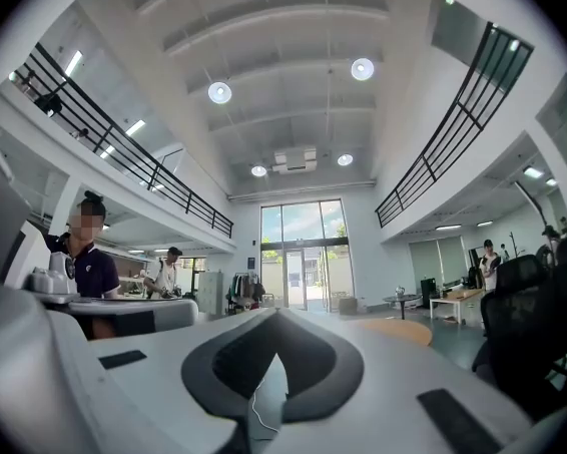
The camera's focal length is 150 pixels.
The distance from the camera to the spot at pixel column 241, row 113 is 3.71 meters.
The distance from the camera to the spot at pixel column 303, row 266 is 5.08 meters.
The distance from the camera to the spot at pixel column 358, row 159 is 5.25 meters.
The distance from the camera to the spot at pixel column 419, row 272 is 4.08 meters.
